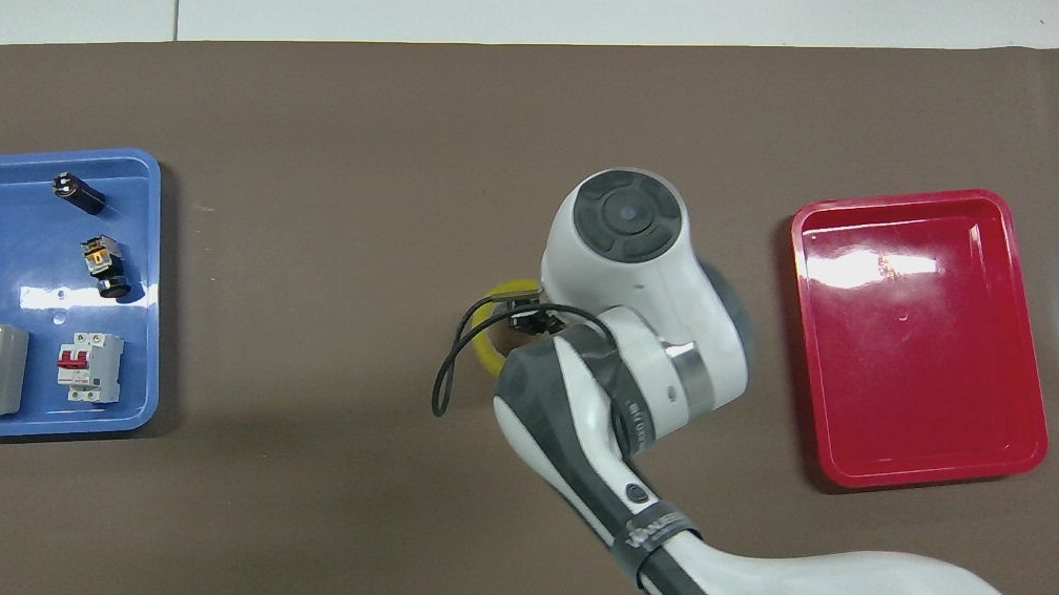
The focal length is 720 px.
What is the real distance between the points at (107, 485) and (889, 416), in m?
0.916
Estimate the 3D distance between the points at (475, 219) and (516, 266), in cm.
7.6
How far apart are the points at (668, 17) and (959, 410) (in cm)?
59.3
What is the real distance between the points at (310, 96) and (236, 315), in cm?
28.5
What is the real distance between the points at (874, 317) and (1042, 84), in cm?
37.0
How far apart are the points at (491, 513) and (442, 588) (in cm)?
10.1
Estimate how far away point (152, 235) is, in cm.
84.6
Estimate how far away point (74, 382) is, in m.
0.794
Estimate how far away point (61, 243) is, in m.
0.870
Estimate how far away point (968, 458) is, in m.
0.832
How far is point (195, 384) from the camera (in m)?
0.849
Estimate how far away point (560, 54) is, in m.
0.894
